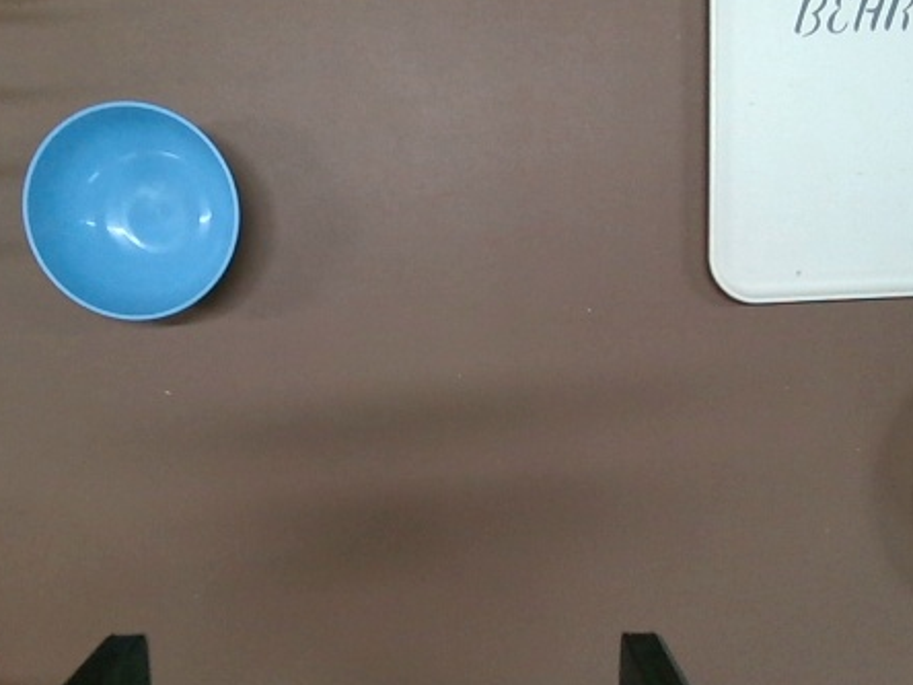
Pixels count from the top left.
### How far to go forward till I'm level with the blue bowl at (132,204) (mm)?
around 378 millimetres

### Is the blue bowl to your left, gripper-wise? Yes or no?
yes

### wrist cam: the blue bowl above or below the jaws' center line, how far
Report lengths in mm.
126 millimetres up

